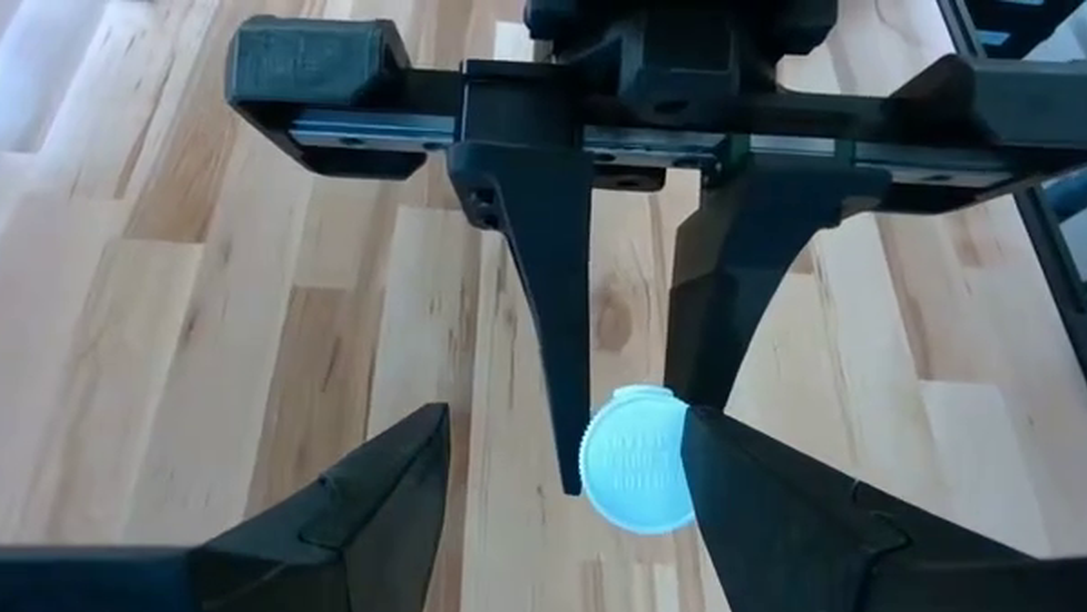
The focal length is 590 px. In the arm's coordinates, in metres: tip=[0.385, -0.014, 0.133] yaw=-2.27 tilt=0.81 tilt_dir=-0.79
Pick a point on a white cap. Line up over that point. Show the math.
White cap: pixel (632, 444)
Where the gripper would land: (566, 454)
Error right in the picture ≈ 0.013 m
Error up in the picture ≈ 0.002 m
Picture right, in the arm's axes = (cos(yaw), sin(yaw)) = (cos(-2.27), sin(-2.27)) = (-0.644, -0.765)
Picture up, in the arm's axes = (-sin(yaw), cos(yaw)) = (0.765, -0.644)
Move = error right × picture right + error up × picture up = 0.013 × (-0.644, -0.765) + 0.002 × (0.765, -0.644) = (-0.007, -0.011) m
Goal = tip + move = (0.385, -0.014) + (-0.007, -0.011) = (0.378, -0.025) m
Length of the move = √((-0.007)² + (-0.011)²) = 0.013 m
Lined up to begin with (within 0.02 m)? 0.013 < 0.02, so yes
